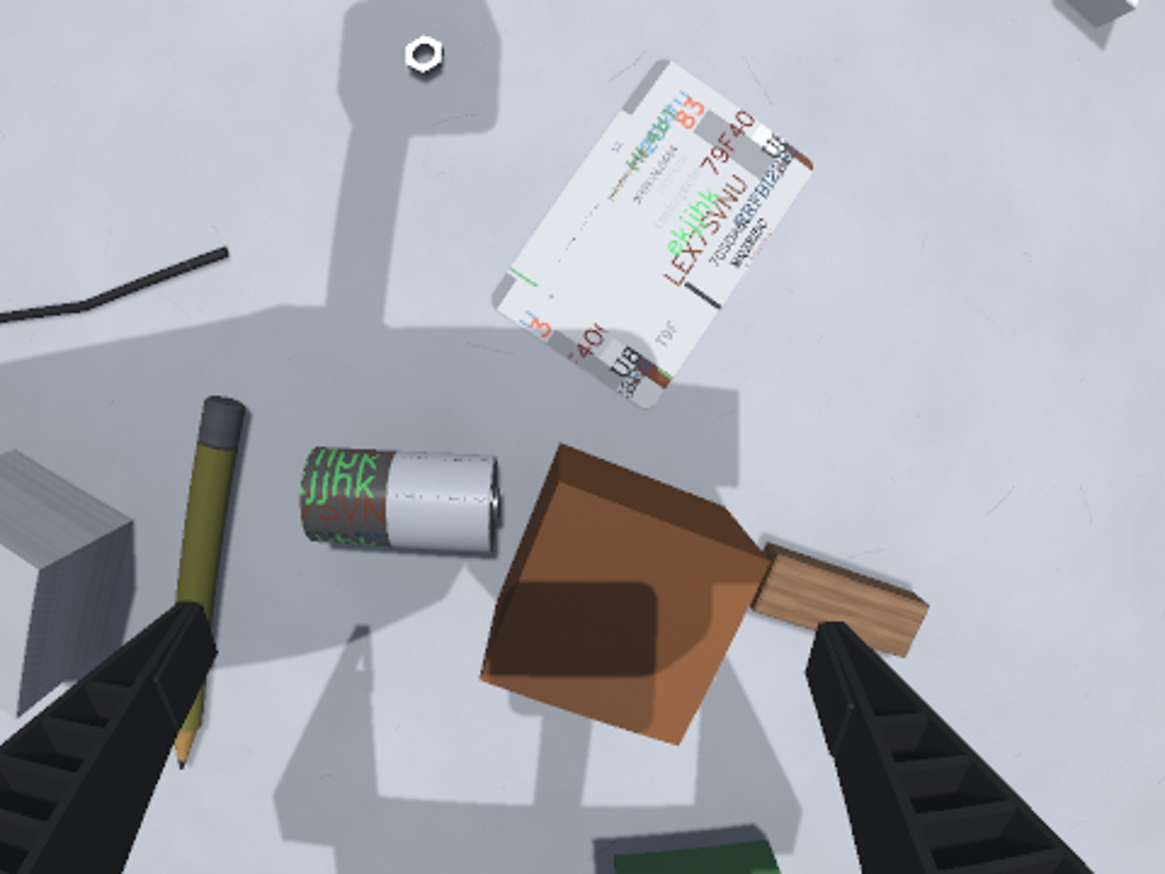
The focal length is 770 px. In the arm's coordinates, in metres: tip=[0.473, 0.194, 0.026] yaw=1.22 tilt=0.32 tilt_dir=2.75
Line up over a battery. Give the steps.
Battery: at (401, 498)
Going straight down, the gripper lands at: (529, 489)
Gap right in the picture ≈ -0.031 m
Gap up in the picture ≈ 0.003 m
Picture right, in the arm's axes = (cos(yaw), sin(yaw)) = (cos(1.22), sin(1.22)) = (0.344, 0.939)
Picture up, in the arm's axes = (-sin(yaw), cos(yaw)) = (-0.939, 0.344)
Move = gap right * picture right + gap up * picture up = -0.031 * (0.344, 0.939) + 0.003 * (-0.939, 0.344) = (-0.013, -0.028) m
New position = tip + move = (0.473, 0.194) + (-0.013, -0.028) = (0.460, 0.166) m
Distance to move = sqrt((-0.013)^2 + (-0.028)^2) = 0.031 m
Lined up before moving (within 0.02 m)? 0.031 >= 0.02, so no
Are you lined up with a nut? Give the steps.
Nut: at (421, 47)
Going straight down, the gripper lands at: (529, 489)
Gap right in the picture ≈ -0.033 m
Gap up in the picture ≈ 0.124 m
Picture right, in the arm's axes = (cos(yaw), sin(yaw)) = (cos(1.22), sin(1.22)) = (0.344, 0.939)
Picture up, in the arm's axes = (-sin(yaw), cos(yaw)) = (-0.939, 0.344)
Move = gap right * picture right + gap up * picture up = -0.033 * (0.344, 0.939) + 0.124 * (-0.939, 0.344) = (-0.128, 0.012) m
New position = tip + move = (0.473, 0.194) + (-0.128, 0.012) = (0.345, 0.206) m
Distance to move = sqrt((-0.128)^2 + 0.012^2) = 0.129 m
Lined up (within 0.02 m)? 0.129 >= 0.02, so no
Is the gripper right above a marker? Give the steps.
Marker: at (207, 525)
Going straight down, the gripper lands at: (529, 489)
Gap right in the picture ≈ -0.093 m
Gap up in the picture ≈ -0.012 m
Picture right, in the arm's axes = (cos(yaw), sin(yaw)) = (cos(1.22), sin(1.22)) = (0.344, 0.939)
Picture up, in the arm's axes = (-sin(yaw), cos(yaw)) = (-0.939, 0.344)
Move = gap right * picture right + gap up * picture up = -0.093 * (0.344, 0.939) + (-0.012) * (-0.939, 0.344) = (-0.021, -0.091) m
New position = tip + move = (0.473, 0.194) + (-0.021, -0.091) = (0.452, 0.103) m
Distance to move = sqrt((-0.021)^2 + (-0.091)^2) = 0.093 m
Lined up (within 0.02 m)? 0.093 >= 0.02, so no
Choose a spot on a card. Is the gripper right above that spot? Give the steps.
Card: at (654, 234)
Going straight down, the gripper lands at: (529, 489)
Gap right in the picture ≈ 0.033 m
Gap up in the picture ≈ 0.072 m
Picture right, in the arm's axes = (cos(yaw), sin(yaw)) = (cos(1.22), sin(1.22)) = (0.344, 0.939)
Picture up, in the arm's axes = (-sin(yaw), cos(yaw)) = (-0.939, 0.344)
Move = gap right * picture right + gap up * picture up = 0.033 * (0.344, 0.939) + 0.072 * (-0.939, 0.344) = (-0.056, 0.056) m
New position = tip + move = (0.473, 0.194) + (-0.056, 0.056) = (0.417, 0.250) m
Distance to move = sqrt((-0.056)^2 + 0.056^2) = 0.079 m
Lined up (within 0.02 m)? 0.079 >= 0.02, so no
